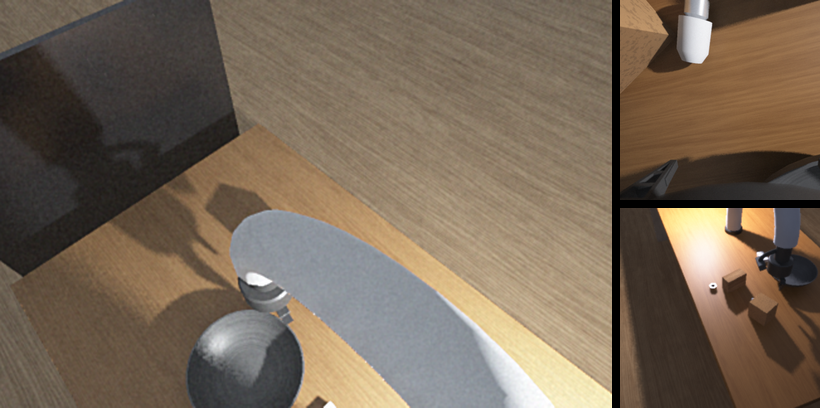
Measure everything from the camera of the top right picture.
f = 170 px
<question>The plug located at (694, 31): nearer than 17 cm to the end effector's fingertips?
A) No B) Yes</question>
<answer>B</answer>
